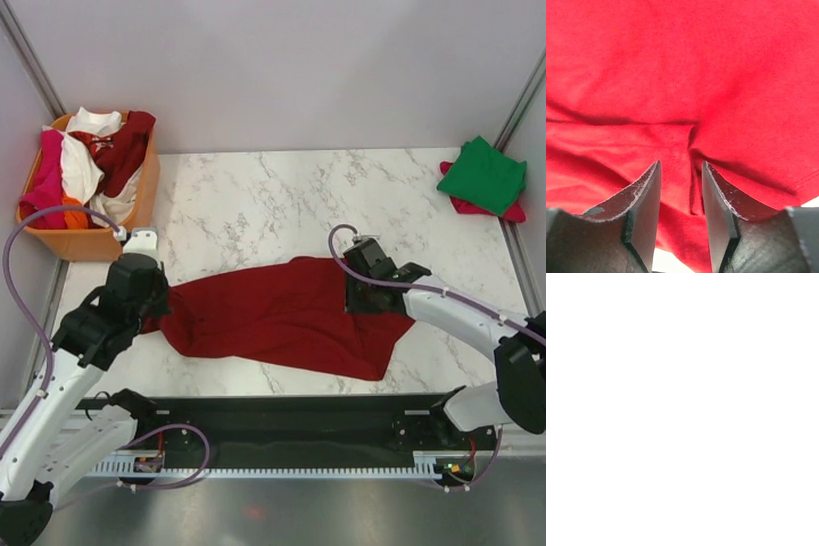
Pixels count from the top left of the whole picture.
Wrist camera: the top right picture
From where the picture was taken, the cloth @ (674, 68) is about 17.6cm away.
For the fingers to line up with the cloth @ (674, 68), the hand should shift 0.5cm left.
